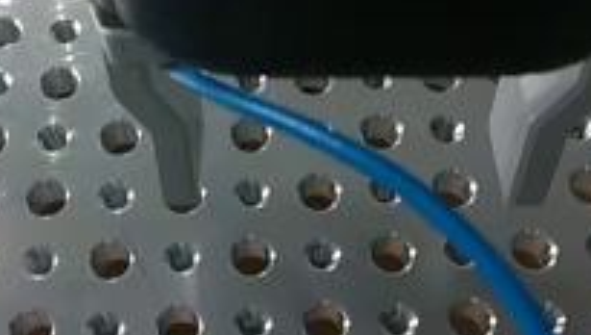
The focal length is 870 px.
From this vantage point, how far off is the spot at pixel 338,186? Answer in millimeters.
Roughly 183 mm.
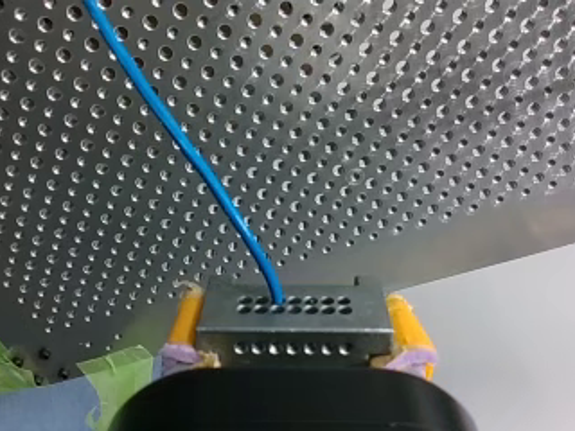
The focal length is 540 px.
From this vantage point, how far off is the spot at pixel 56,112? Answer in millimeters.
Roughly 365 mm.
